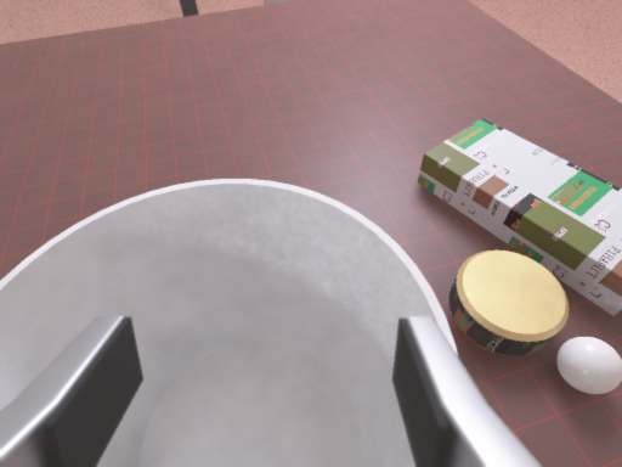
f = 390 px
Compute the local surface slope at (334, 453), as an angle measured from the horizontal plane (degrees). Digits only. 0
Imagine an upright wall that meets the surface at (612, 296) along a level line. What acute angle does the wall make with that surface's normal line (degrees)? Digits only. 90
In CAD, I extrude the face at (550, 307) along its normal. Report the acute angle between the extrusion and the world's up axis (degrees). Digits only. 0
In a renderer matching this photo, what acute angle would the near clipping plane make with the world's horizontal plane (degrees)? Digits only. 40
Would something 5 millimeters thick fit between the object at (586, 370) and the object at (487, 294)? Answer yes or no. Yes.
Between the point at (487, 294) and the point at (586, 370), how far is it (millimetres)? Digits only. 79
